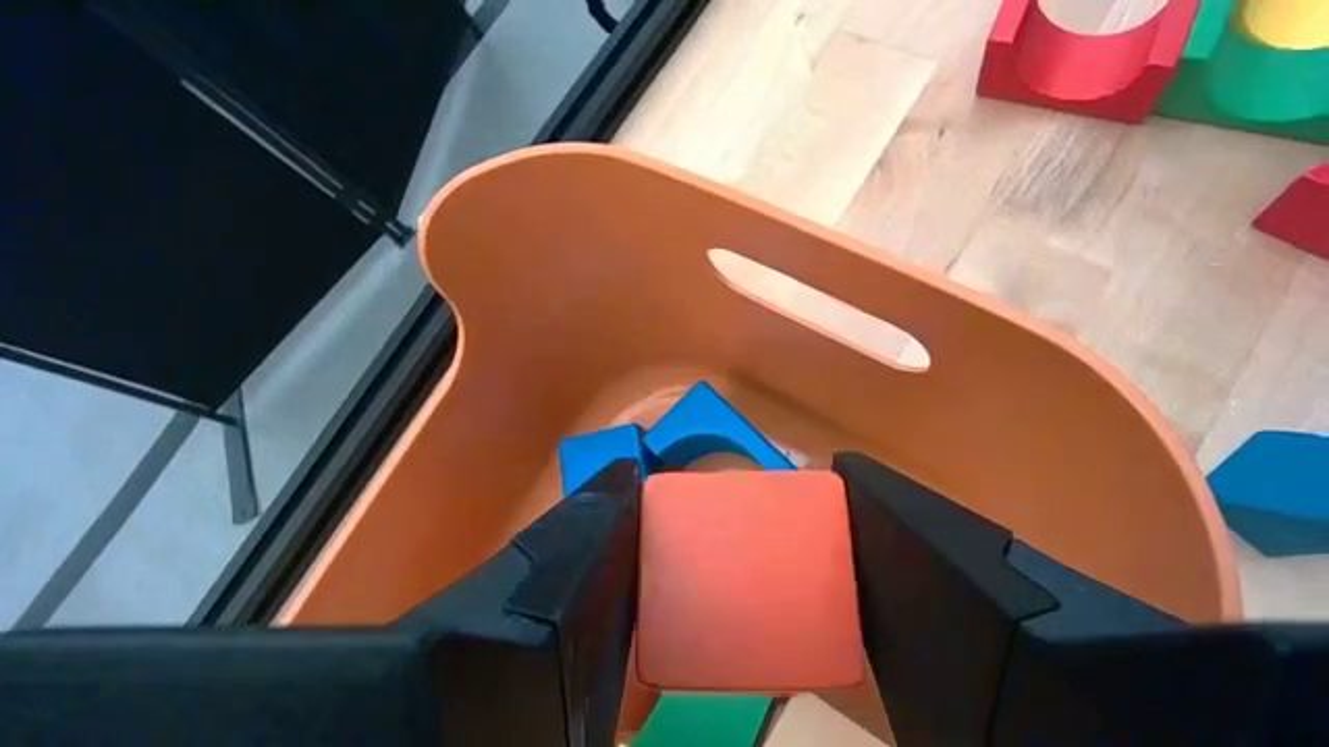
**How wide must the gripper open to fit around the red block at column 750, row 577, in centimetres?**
That'd be about 2.9 centimetres.

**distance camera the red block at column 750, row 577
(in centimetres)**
9.0 centimetres.

